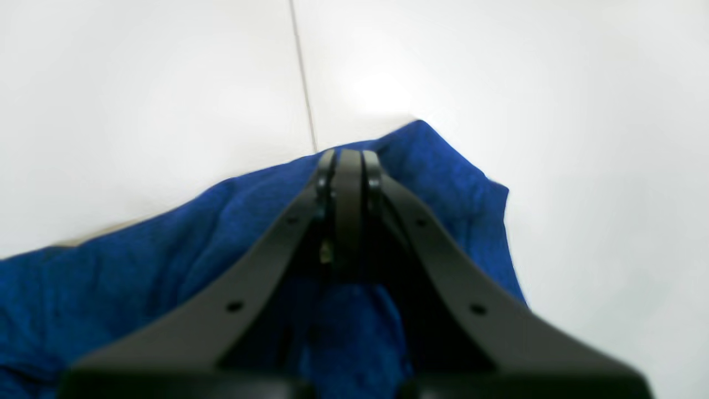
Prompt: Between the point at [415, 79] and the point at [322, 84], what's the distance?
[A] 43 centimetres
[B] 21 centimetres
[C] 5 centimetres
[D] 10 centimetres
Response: C

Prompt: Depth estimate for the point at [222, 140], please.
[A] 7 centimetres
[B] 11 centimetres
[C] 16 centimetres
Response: C

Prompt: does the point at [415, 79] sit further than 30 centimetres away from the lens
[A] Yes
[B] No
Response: B

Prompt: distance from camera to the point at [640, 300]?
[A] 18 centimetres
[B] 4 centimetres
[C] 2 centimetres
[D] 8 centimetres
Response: A

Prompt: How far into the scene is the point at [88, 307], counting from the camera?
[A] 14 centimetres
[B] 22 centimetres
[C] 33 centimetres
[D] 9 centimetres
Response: A

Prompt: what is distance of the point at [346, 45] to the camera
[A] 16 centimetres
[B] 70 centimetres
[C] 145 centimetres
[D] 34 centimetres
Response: A

